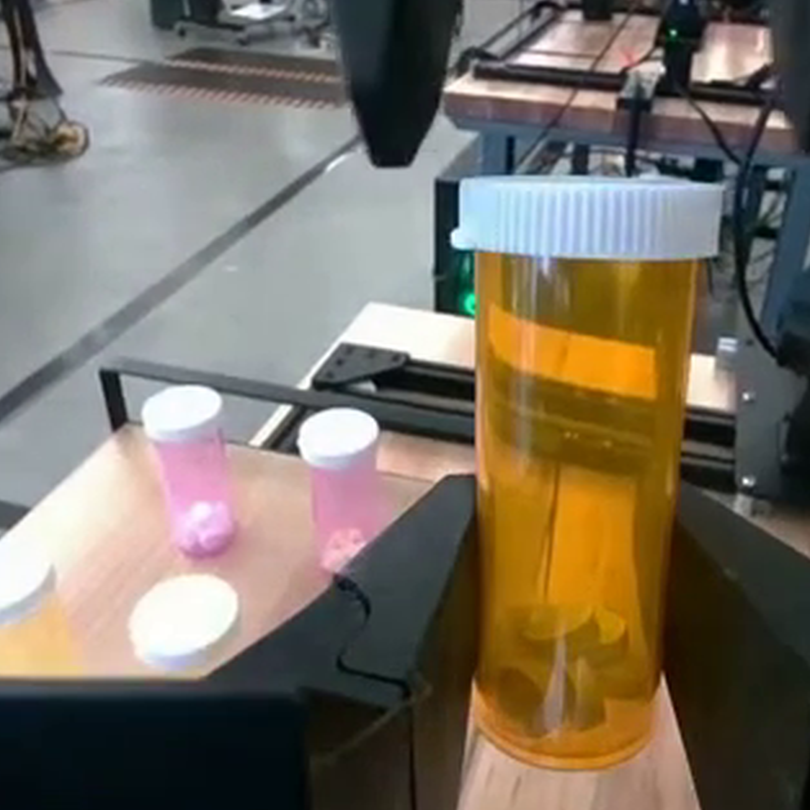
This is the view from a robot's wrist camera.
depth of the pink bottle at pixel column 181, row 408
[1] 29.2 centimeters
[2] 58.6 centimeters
1
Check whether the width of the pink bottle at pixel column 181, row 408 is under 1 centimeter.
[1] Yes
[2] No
2
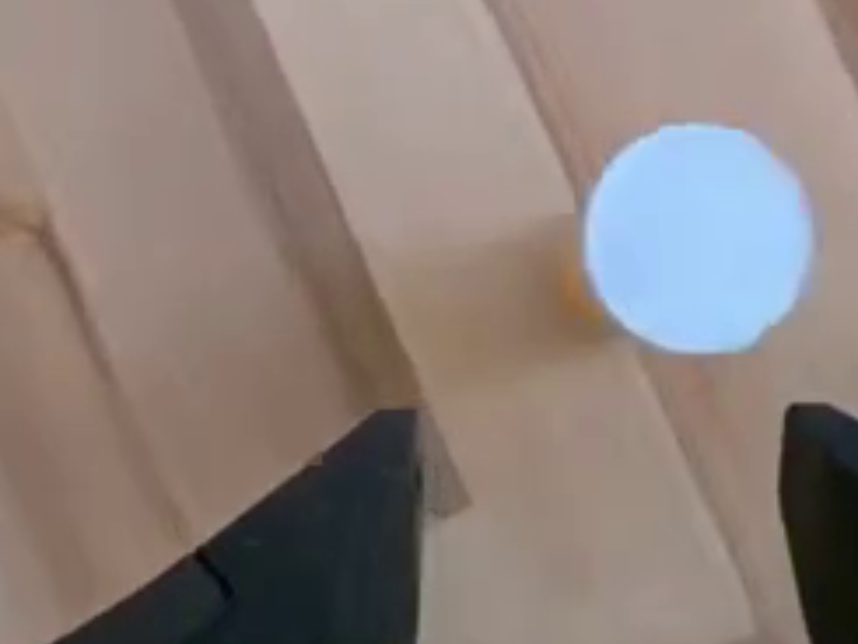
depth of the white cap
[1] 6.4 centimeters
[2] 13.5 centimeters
2
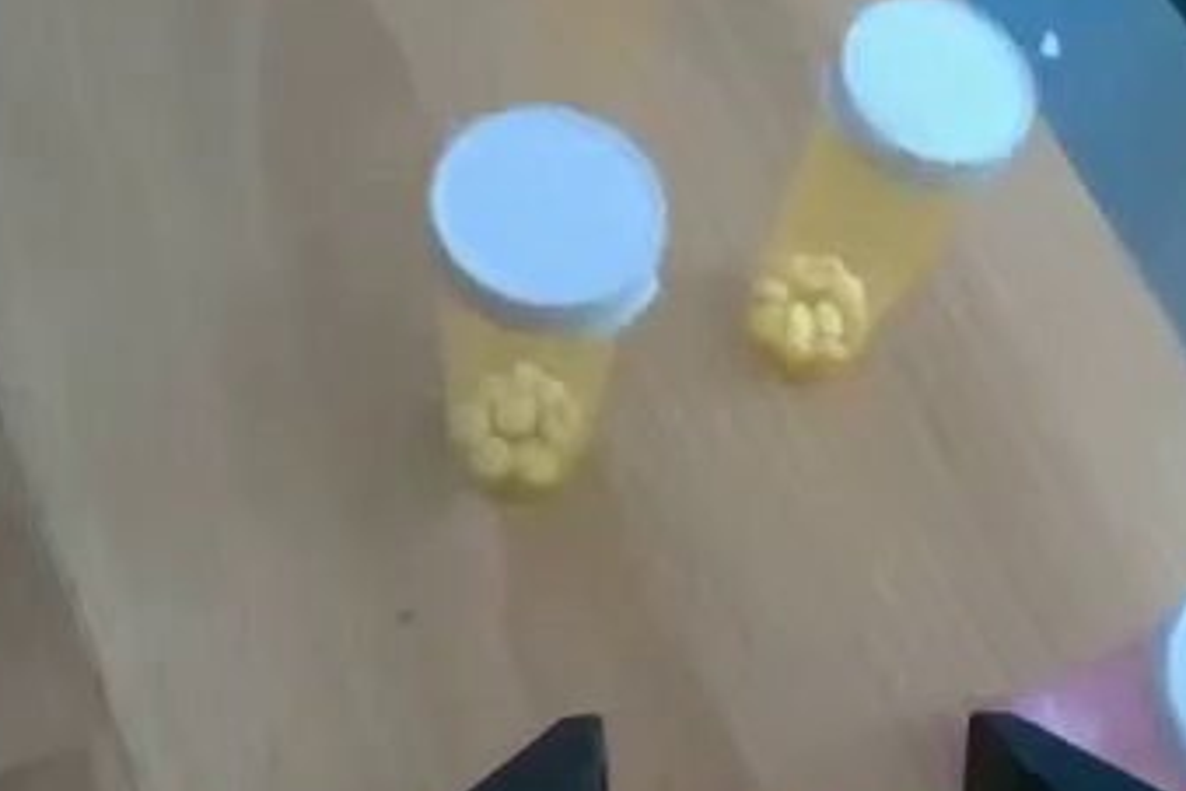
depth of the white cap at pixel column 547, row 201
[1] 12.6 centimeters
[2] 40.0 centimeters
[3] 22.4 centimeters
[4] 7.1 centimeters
1
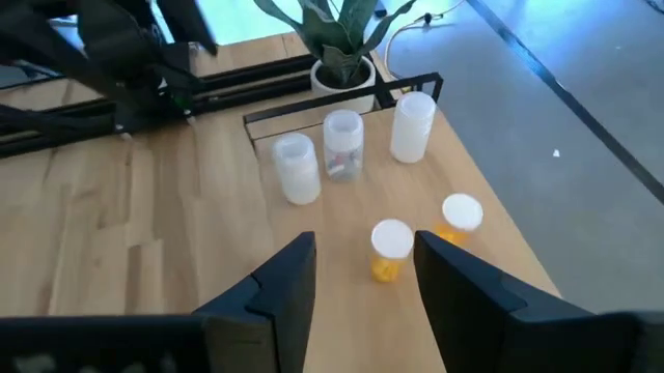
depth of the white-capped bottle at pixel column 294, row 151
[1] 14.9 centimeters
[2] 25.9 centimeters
2
